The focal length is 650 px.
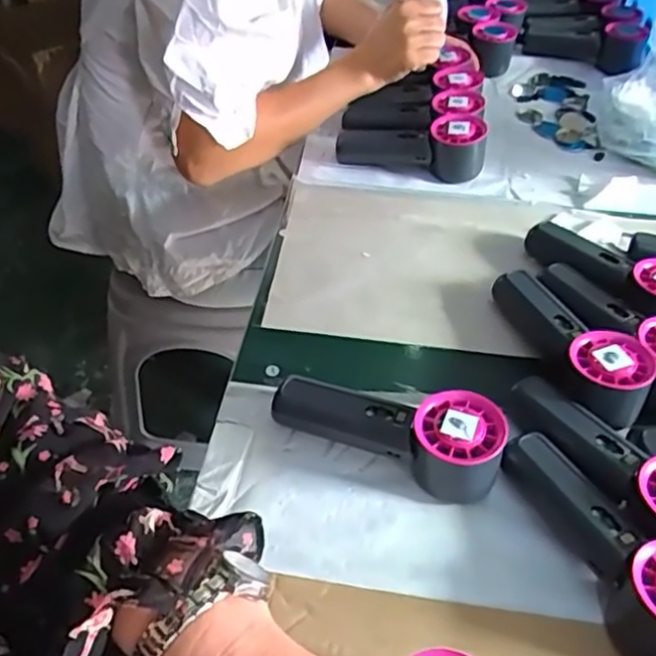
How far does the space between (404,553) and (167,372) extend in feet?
2.775

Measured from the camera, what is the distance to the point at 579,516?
15.94 inches

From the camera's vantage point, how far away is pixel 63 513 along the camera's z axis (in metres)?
0.293

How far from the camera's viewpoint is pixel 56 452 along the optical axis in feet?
1.024

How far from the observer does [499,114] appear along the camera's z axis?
827 millimetres

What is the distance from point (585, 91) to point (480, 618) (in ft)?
2.334

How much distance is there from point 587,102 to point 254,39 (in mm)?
463

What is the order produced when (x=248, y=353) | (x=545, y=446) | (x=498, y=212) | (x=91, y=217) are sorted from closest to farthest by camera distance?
(x=545, y=446)
(x=248, y=353)
(x=498, y=212)
(x=91, y=217)

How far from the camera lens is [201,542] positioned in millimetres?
288

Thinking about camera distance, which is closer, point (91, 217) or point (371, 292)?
point (371, 292)

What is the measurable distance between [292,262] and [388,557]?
0.284 metres

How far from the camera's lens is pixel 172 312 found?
960 mm

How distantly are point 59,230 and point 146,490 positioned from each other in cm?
67.0

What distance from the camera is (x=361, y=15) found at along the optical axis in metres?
0.918

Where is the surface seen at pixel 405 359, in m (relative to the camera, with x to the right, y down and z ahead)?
(0.062, 0.025, 0.532)

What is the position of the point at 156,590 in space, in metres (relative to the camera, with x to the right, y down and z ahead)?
(-0.071, 0.108, 0.270)

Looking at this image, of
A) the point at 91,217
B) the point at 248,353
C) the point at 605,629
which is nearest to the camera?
the point at 605,629

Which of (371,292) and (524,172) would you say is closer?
(371,292)

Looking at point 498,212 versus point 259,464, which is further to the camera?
point 498,212

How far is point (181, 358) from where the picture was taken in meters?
1.177

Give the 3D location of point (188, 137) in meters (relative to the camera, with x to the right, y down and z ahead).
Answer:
(-0.146, -0.199, 0.677)

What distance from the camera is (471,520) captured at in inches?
17.05

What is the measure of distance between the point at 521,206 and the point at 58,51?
1277 mm
